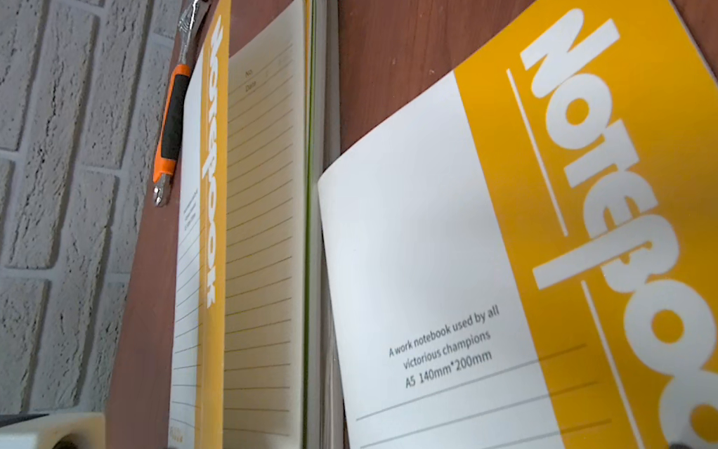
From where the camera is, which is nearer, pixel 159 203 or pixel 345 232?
pixel 345 232

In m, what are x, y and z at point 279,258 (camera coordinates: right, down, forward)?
(-0.033, 0.013, 0.214)

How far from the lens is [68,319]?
58.2 cm

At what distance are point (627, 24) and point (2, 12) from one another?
0.600m

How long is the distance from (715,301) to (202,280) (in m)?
0.194

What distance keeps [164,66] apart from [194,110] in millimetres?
374

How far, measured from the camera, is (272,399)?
204 mm

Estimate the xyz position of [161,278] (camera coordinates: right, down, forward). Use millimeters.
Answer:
(-162, 42, 432)

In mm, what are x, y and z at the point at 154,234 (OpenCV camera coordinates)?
(-186, 7, 477)

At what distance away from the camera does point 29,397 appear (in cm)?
57.3

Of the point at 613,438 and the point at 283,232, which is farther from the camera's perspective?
the point at 283,232

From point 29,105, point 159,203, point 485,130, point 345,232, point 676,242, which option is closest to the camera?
point 676,242

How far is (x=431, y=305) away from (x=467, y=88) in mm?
69

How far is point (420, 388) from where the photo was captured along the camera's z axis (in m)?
0.155

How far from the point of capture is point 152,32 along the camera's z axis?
587 millimetres

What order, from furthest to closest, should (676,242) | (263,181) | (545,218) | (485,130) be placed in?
(263,181), (485,130), (545,218), (676,242)

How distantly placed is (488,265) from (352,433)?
0.083m

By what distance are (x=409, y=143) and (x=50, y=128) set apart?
50.8cm

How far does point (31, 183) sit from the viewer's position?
54.8 centimetres

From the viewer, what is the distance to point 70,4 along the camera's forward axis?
0.544 meters

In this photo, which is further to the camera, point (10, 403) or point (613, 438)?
point (10, 403)

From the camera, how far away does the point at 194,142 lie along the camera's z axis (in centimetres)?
26.4

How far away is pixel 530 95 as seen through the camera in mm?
133
